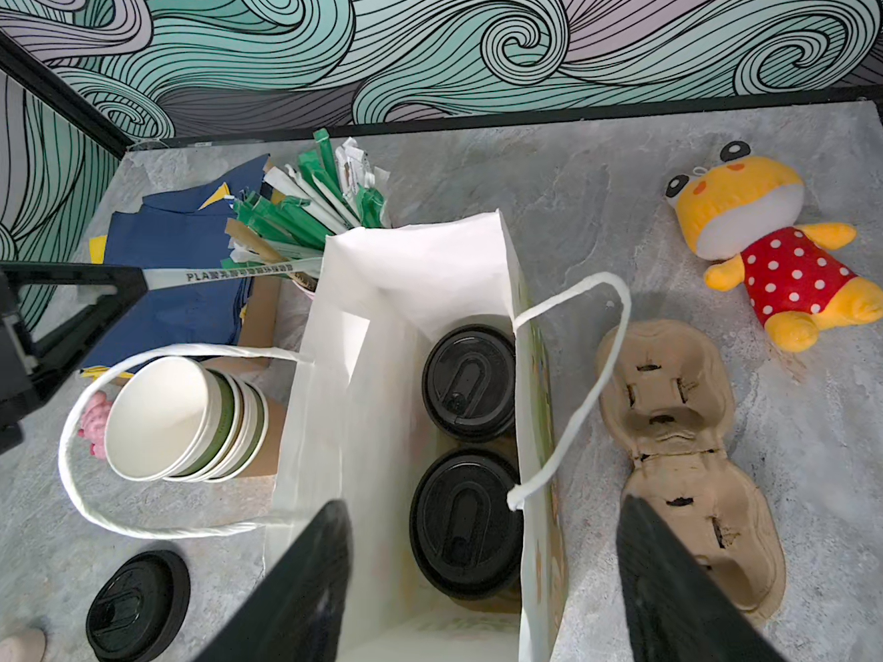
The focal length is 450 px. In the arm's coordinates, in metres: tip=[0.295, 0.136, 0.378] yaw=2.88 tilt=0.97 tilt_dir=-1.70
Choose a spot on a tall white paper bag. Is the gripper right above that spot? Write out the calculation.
Tall white paper bag: at (357, 288)
Where the gripper would land: (524, 525)
Gap right in the image: about -0.107 m
Gap up in the image: about 0.128 m
Image right, in the arm's axes = (cos(yaw), sin(yaw)) = (cos(2.88), sin(2.88)) = (-0.966, 0.259)
Image up, in the arm's axes = (-sin(yaw), cos(yaw)) = (-0.259, -0.966)
Move = gap right * image right + gap up * image up = -0.107 * (-0.966, 0.259) + 0.128 * (-0.259, -0.966) = (0.070, -0.151) m
New position = tip + move = (0.295, 0.136) + (0.070, -0.151) = (0.365, -0.015) m
Length of the move = sqrt(0.070^2 + (-0.151)^2) = 0.166 m
Lined up (within 0.02 m)? 0.166 >= 0.02, so no
